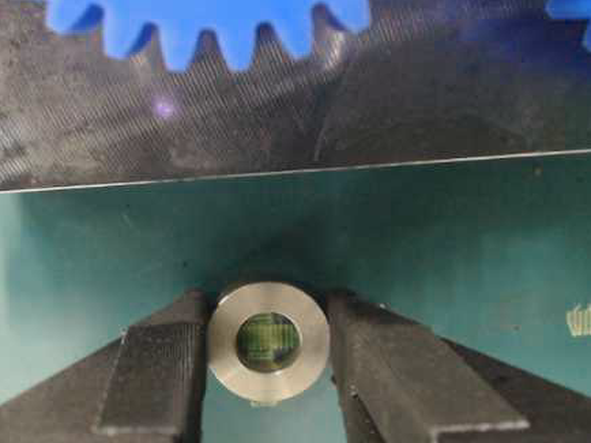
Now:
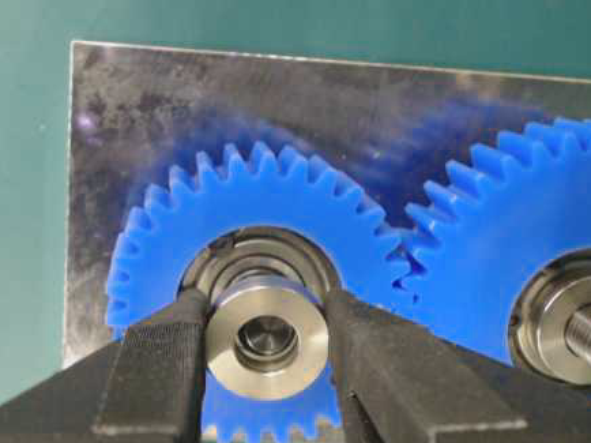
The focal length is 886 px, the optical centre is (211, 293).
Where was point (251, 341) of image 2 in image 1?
moved
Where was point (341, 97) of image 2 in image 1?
out of view
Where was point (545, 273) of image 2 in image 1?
out of view
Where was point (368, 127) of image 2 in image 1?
out of view
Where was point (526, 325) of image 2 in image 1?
out of view
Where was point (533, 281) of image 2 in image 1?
out of view
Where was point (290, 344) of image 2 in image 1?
moved
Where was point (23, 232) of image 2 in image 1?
out of view
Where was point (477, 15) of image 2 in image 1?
out of view
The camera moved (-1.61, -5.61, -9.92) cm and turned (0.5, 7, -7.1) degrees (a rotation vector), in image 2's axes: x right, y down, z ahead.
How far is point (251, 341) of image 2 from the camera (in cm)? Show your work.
Same point in image 1: it moved, so can't triangulate
Estimated depth ~ 17.3 cm
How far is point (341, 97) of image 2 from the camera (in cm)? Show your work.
Same point in image 1: out of view, so can't triangulate
Estimated depth ~ 21.2 cm
